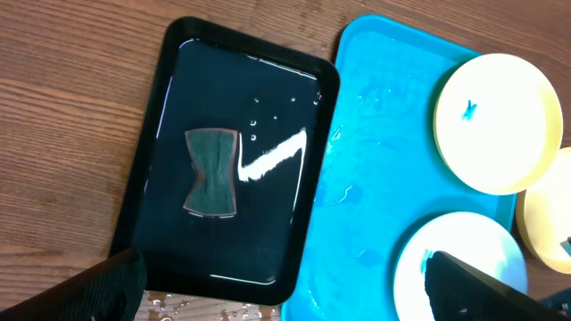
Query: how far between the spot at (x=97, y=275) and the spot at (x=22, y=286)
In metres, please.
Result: approx. 0.315 metres
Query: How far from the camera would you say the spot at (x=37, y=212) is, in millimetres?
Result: approx. 287 millimetres
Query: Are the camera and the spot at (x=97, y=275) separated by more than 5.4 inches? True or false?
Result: false
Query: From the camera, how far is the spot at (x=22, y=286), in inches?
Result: approx. 11.2 inches
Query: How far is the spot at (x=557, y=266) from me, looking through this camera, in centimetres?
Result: approx. 42.6 centimetres
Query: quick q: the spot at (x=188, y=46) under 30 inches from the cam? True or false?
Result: true
